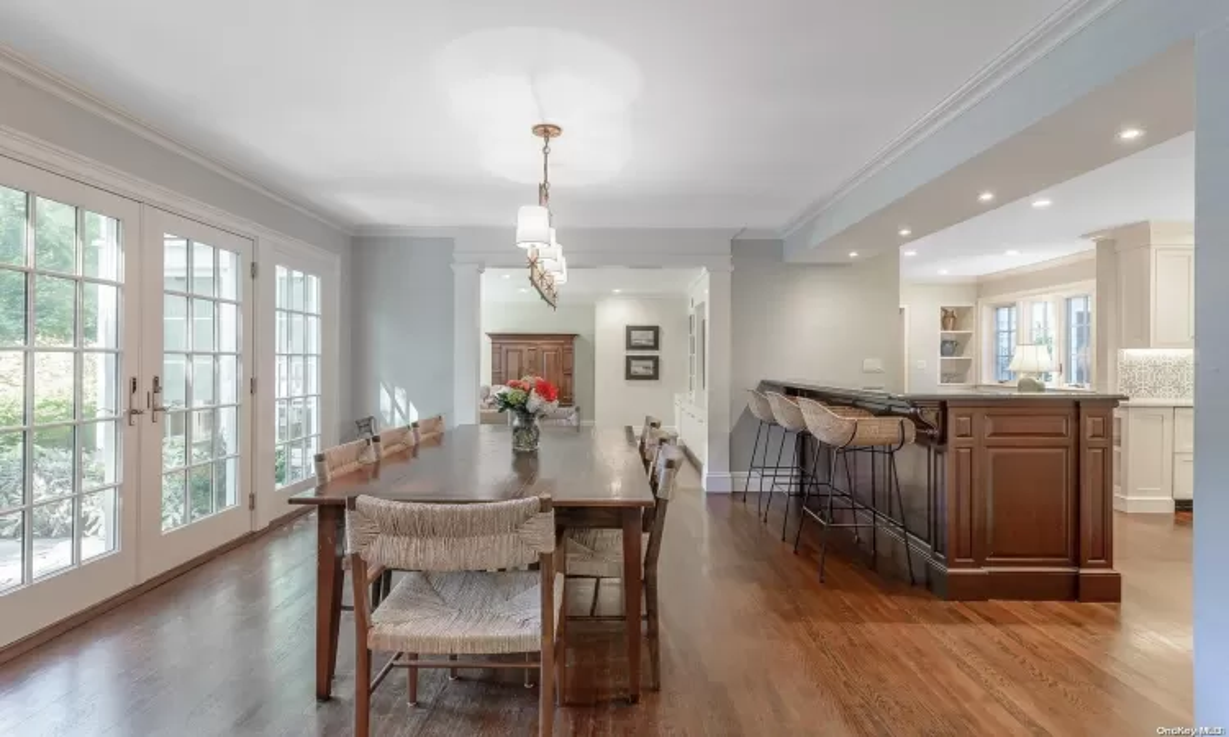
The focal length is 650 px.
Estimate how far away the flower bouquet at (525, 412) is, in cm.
300.6
